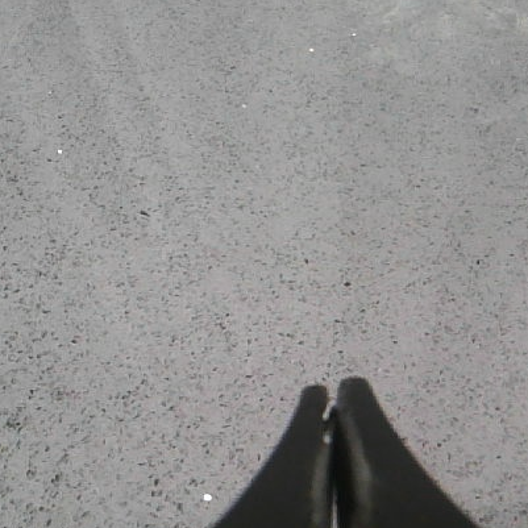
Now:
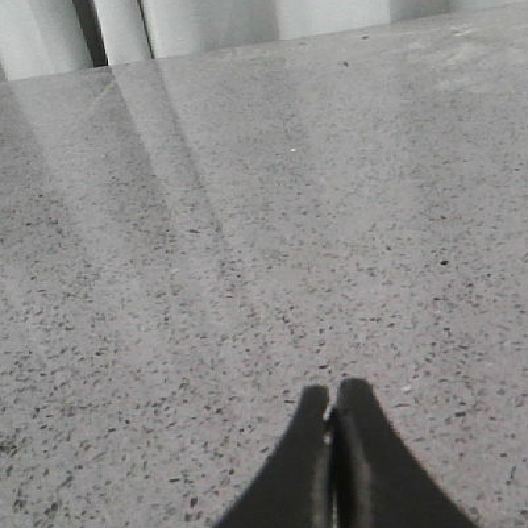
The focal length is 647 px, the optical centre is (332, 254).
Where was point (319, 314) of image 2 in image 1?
[248, 324]
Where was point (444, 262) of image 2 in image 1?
[347, 284]
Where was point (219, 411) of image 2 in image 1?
[172, 408]
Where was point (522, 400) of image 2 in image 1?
hidden
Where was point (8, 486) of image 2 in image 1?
[20, 457]
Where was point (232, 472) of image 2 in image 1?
[182, 460]
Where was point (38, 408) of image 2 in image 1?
[32, 390]
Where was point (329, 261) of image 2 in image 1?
[259, 268]
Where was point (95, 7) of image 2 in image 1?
out of view
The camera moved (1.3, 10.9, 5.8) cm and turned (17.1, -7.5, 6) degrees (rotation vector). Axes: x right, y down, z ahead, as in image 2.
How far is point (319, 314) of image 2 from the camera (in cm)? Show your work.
Same point in image 1: (248, 324)
Lens distortion: small
Without the rotation = (248, 324) rotated by (-17.1, 7.5, -6) degrees = (349, 536)
Parallax in y = 536 − 314 = 222 px
Pixels from centre = 536 − 254 = 282 px
Depth = (focal length × move down − pixels from centre × move ahead) / parallax = (647 × 10.9 − 282 × 5.8) / 222 = (7052.3 − 1635.6) / 222 = 5416.7 / 222 = 24.4 cm
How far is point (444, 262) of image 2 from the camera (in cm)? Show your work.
Same point in image 1: (347, 284)
Lens distortion: small
Without the rotation = (347, 284) rotated by (-17.1, 7.5, -6) degrees = (451, 481)
Parallax in y = 481 − 262 = 219 px
Pixels from centre = 481 − 254 = 227 px
Depth = (focal length × move down − pixels from centre × move ahead) / parallax = (647 × 10.9 − 227 × 5.8) / 219 = (7052.3 − 1316.6) / 219 = 5735.7 / 219 = 26.2 cm
